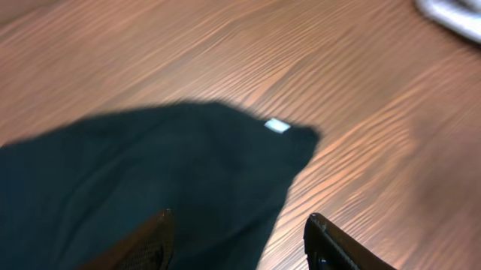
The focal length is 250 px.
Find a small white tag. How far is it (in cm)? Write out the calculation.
Pixel: (274, 124)
Endpoints: (267, 121), (286, 130)
Size in pixels = √((286 - 267)² + (130 - 121)²) = 21 px
Real size ≈ 2.7 cm
Distance from the camera = focal length × real size / size in pixels = 250 × 2.7 / 21 = 32.1 cm
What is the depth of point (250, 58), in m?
0.337
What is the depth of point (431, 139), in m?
0.339
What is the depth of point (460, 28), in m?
0.358
